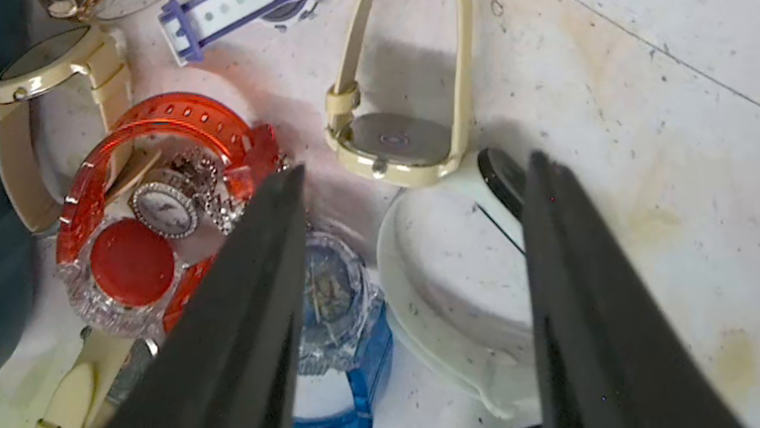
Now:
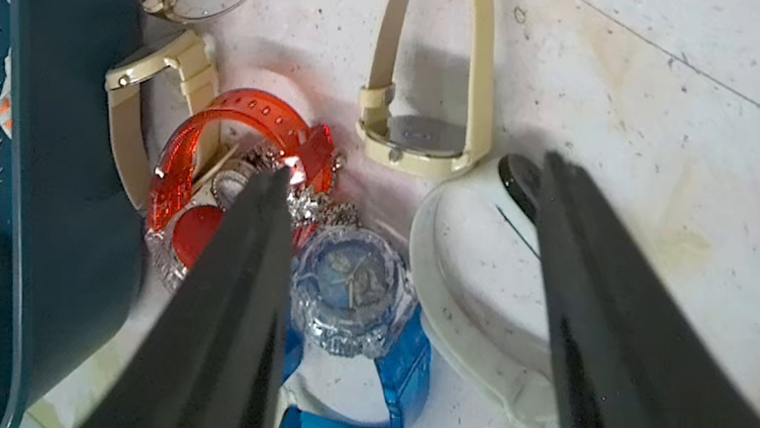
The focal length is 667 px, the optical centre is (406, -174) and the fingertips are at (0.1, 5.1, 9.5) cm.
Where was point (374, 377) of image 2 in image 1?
[344, 387]
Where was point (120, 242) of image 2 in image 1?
[8, 268]
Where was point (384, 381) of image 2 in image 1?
[355, 390]
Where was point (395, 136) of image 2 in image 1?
[363, 140]
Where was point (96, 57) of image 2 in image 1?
out of view
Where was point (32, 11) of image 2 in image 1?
out of view
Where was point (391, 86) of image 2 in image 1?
[356, 87]
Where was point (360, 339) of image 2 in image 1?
[332, 354]
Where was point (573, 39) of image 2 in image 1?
[553, 31]
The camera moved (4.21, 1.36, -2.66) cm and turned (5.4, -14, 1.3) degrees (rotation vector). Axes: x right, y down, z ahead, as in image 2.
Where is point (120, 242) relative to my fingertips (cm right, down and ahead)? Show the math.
In image 1: (8, 268)
Lens distortion: small
Corrected for the turn = (8, 268) rotated by (-5.4, 14, -1.3) degrees = (196, 317)
Shift in x = 196 - 120 = 76 px
Pixels from centre = 196 - 406 = -210 px
Depth = (focal length · move right - pixels from centre · move ahead) / shift = (667 · 4.21 - (-210) · (-2.66)) / 76 = (2808.07 - 558.6) / 76 = 2249.47 / 76 = 29.6 cm
Right of the camera ≈ -12.7 cm
Down from the camera ≈ 17.2 cm
Offset = (right, down, depth) - fingertips = (-12.7, 17.2, 29.6) - (0.1, 5.1, 9.5) = (-12.8, 12.1, 20.1) cm
Between the fingers? no
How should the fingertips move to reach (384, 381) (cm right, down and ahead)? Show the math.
In image 1: (355, 390)
Lens distortion: small
Corrected for the turn = (355, 390) rotated by (-5.4, 14, -1.3) degrees = (537, 516)
Shift in x = 537 - 384 = 153 px
Pixels from centre = 537 - 406 = 131 px
Depth = (focal length · move right - pixels from centre · move ahead) / shift = (667 · 4.21 - 131 · (-2.66)) / 153 = (2808.07 - (-348.46)) / 153 = 3156.53 / 153 = 20.6 cm
Right of the camera ≈ -0.7 cm
Down from the camera ≈ 16.0 cm
Offset = (right, down, depth) - fingertips = (-0.7, 16.0, 20.6) - (0.1, 5.1, 9.5) = (-0.8, 10.9, 11.1) cm
Between the fingers? no
